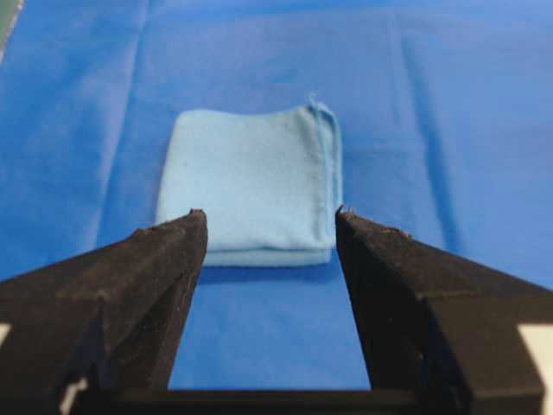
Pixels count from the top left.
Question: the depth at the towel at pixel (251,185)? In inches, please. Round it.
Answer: around 18 in

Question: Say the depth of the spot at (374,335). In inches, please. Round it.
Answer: around 5 in

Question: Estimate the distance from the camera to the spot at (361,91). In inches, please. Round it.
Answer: around 20 in

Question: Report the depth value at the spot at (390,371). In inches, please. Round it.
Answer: around 5 in

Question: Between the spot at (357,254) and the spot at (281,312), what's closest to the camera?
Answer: the spot at (357,254)

